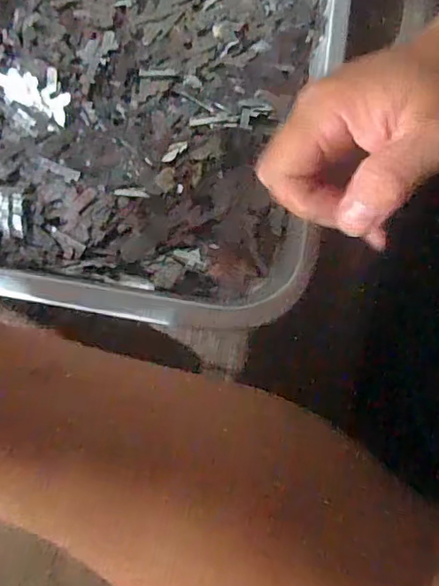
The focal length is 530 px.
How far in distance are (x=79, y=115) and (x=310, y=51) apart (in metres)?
0.165

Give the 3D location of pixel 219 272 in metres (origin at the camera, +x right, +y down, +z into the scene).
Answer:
(0.001, -0.016, 0.318)

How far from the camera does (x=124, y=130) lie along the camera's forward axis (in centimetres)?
33.5

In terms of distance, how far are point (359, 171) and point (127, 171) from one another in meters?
0.166

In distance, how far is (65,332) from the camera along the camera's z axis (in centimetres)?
31.3

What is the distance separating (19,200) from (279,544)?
23.7 centimetres

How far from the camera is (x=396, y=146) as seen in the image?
0.668 feet

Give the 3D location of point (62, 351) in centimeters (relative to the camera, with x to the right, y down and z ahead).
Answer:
(-6.4, 2.1, 23.1)

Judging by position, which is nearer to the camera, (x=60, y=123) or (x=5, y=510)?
(x=5, y=510)

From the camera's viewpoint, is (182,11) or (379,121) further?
(182,11)

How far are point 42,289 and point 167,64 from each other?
0.573ft

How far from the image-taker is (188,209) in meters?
0.324

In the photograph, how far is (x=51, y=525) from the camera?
20.9cm

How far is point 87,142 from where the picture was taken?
335 mm

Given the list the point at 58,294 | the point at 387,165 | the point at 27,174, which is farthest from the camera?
the point at 27,174

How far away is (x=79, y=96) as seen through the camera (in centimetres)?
34.0

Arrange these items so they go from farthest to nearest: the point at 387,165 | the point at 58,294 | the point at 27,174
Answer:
the point at 27,174 → the point at 58,294 → the point at 387,165

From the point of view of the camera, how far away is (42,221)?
328 mm

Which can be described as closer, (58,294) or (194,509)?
(194,509)

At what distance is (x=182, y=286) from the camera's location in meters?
0.317

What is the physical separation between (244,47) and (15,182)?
0.590ft

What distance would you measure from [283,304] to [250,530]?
0.114m

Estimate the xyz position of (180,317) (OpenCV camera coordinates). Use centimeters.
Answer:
(-2.0, 0.9, 29.0)
